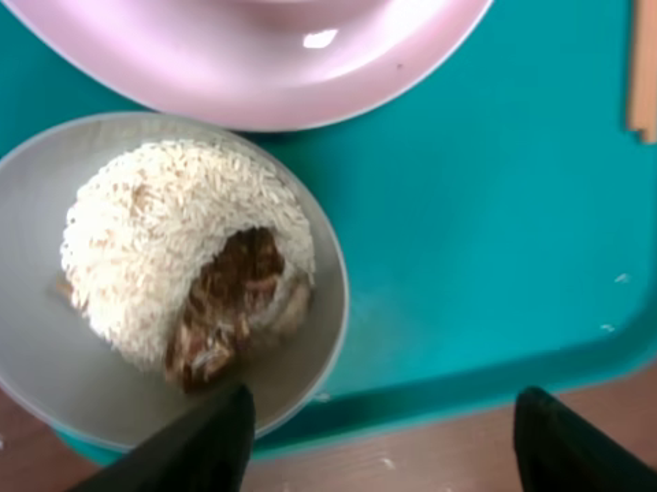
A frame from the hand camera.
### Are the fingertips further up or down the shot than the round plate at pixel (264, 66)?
down

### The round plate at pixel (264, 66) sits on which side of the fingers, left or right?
left

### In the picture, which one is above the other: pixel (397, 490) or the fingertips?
the fingertips

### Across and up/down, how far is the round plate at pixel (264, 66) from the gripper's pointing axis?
0.045 m left / 0.060 m up

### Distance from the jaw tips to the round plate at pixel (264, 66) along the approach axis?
0.110 m

